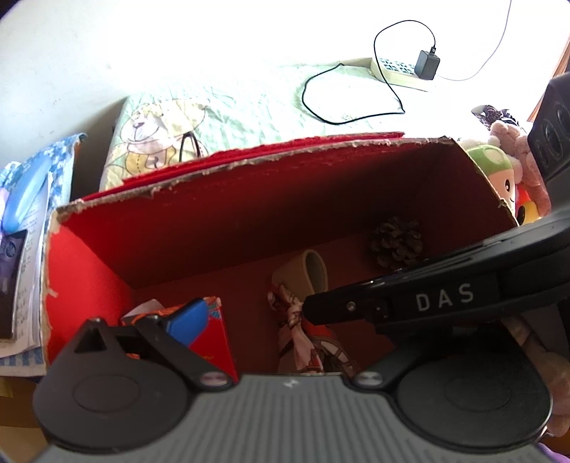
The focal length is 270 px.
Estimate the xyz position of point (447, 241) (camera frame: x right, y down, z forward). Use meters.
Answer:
(0.144, 0.003, 0.214)

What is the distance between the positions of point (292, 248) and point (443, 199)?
146 millimetres

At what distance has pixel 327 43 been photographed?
1.519 feet

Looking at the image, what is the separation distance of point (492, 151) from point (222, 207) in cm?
29.8

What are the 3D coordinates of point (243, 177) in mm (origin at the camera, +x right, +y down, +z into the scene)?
(-27, -35, 149)

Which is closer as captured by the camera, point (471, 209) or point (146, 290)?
point (471, 209)

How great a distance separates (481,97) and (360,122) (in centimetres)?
75.4

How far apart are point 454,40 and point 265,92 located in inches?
23.23

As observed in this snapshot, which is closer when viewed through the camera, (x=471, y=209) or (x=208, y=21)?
(x=471, y=209)

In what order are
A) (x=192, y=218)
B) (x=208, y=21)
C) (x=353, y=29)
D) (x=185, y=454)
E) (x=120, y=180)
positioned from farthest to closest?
(x=353, y=29)
(x=208, y=21)
(x=120, y=180)
(x=192, y=218)
(x=185, y=454)

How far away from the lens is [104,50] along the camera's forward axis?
30.7 cm

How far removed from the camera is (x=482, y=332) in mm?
75

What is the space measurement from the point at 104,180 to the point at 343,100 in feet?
1.342

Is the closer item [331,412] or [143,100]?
[331,412]

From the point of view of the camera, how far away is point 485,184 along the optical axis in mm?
158

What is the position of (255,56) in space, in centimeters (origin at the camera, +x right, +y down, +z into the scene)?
(-7.1, -37.2, 44.8)

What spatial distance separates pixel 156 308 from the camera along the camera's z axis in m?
0.179

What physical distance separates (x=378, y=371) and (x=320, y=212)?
15.6 cm

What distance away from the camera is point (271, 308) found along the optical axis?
0.729 ft

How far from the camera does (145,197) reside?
13.2cm

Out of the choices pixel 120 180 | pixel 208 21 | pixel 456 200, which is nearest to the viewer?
pixel 456 200

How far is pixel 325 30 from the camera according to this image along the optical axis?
0.432 meters

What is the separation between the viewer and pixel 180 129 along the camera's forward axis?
1.144 ft
